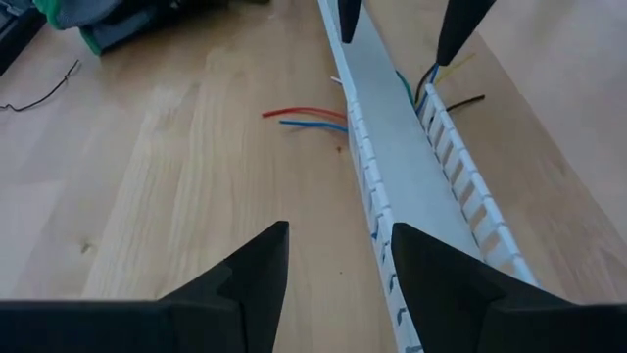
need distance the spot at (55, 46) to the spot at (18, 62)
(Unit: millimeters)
38 mm.
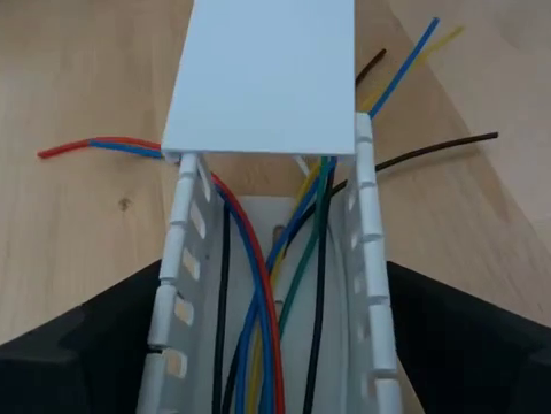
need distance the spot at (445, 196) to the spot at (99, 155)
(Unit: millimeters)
144 mm.
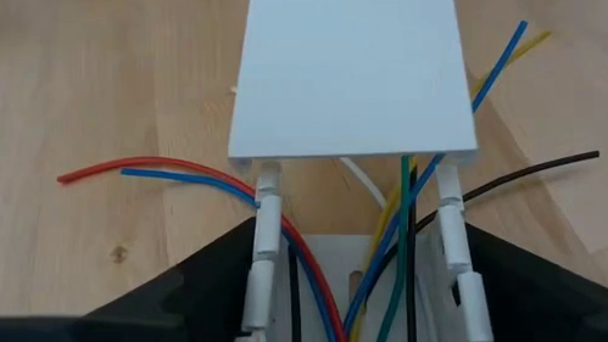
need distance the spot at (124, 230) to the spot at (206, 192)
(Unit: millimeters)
29 mm.
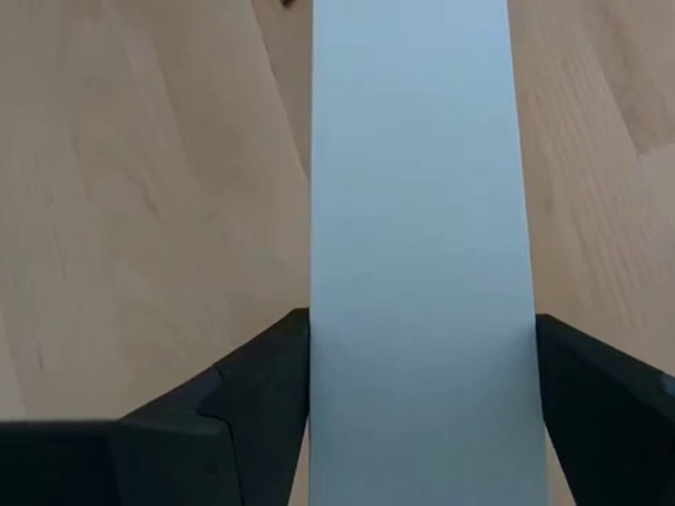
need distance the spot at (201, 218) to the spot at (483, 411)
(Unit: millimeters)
140 mm.
